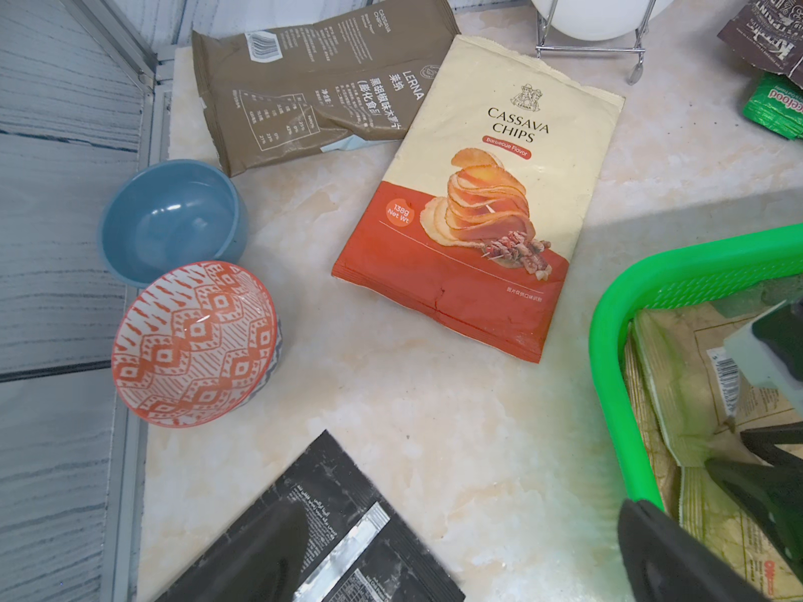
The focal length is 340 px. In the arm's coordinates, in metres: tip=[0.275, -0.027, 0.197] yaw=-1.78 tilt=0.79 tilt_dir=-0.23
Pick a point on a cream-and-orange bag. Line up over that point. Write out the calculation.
Cream-and-orange bag: pixel (465, 233)
Going straight down, the gripper lands at: (448, 462)
Error right in the image ≈ 0.017 m
Error up in the image ≈ 0.181 m
Image right, in the arm's axes = (cos(yaw), sin(yaw)) = (cos(-1.78), sin(-1.78)) = (-0.208, -0.978)
Image up, in the arm's axes = (-sin(yaw), cos(yaw)) = (0.978, -0.208)
Move = error right × image right + error up × image up = 0.017 × (-0.208, -0.978) + 0.181 × (0.978, -0.208) = (0.173, -0.054) m
Goal = tip + move = (0.275, -0.027) + (0.173, -0.054) = (0.448, -0.081) m
Distance to move = √(0.173² + (-0.054)²) = 0.181 m
Lined up before moving (within 0.02 m)? 0.181 ≥ 0.02, so no
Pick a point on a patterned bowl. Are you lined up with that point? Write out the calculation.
Patterned bowl: pixel (198, 335)
Going straight down, the gripper lands at: (448, 462)
Error right in the image ≈ -0.206 m
Error up in the image ≈ 0.093 m
Image right, in the arm's axes = (cos(yaw), sin(yaw)) = (cos(-1.78), sin(-1.78)) = (-0.208, -0.978)
Image up, in the arm's axes = (-sin(yaw), cos(yaw)) = (0.978, -0.208)
Move = error right × image right + error up × image up = -0.206 × (-0.208, -0.978) + 0.093 × (0.978, -0.208) = (0.134, 0.182) m
Goal = tip + move = (0.275, -0.027) + (0.134, 0.182) = (0.409, 0.155) m
Distance to move = √(0.134² + 0.182²) = 0.226 m
Lined up (within 0.02 m)? 0.226 ≥ 0.02, so no
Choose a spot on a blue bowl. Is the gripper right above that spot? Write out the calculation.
Blue bowl: pixel (175, 216)
Going straight down, the gripper lands at: (448, 462)
Error right in the image ≈ -0.255 m
Error up in the image ≈ 0.203 m
Image right, in the arm's axes = (cos(yaw), sin(yaw)) = (cos(-1.78), sin(-1.78)) = (-0.208, -0.978)
Image up, in the arm's axes = (-sin(yaw), cos(yaw)) = (0.978, -0.208)
Move = error right × image right + error up × image up = -0.255 × (-0.208, -0.978) + 0.203 × (0.978, -0.208) = (0.252, 0.207) m
Goal = tip + move = (0.275, -0.027) + (0.252, 0.207) = (0.527, 0.180) m
Distance to move = √(0.252² + 0.207²) = 0.326 m
Lined up (within 0.02 m)? 0.326 ≥ 0.02, so no
